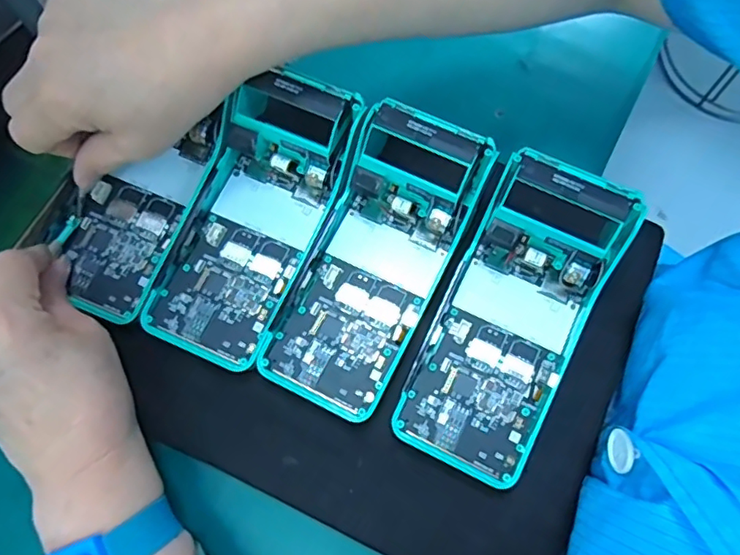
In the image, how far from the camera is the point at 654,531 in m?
0.216

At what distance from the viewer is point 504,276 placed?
34.1 centimetres

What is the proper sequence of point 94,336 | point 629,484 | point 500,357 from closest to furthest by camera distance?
point 629,484
point 94,336
point 500,357

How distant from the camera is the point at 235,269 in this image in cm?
34.6

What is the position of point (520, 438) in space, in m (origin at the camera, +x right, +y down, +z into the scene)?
(0.082, 0.088, 0.309)

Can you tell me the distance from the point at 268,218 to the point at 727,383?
257 millimetres

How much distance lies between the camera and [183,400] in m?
0.327

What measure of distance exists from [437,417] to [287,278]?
120 millimetres

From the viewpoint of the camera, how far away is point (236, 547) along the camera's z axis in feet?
1.075

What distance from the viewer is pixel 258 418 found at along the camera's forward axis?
321 mm

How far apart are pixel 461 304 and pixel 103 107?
216mm

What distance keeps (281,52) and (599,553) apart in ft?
0.893

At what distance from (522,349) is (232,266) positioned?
0.179 meters

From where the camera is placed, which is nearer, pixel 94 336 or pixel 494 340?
pixel 94 336

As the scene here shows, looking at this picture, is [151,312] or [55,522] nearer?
[55,522]

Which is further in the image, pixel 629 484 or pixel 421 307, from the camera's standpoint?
pixel 421 307

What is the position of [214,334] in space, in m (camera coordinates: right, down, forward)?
(-0.091, 0.034, 0.332)

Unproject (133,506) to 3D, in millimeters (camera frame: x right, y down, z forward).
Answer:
(-112, 109, 270)

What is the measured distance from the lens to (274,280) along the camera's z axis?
34.3cm

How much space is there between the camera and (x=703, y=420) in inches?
9.19

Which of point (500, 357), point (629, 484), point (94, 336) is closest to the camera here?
point (629, 484)

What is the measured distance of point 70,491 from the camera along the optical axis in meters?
0.264

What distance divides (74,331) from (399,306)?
0.571ft
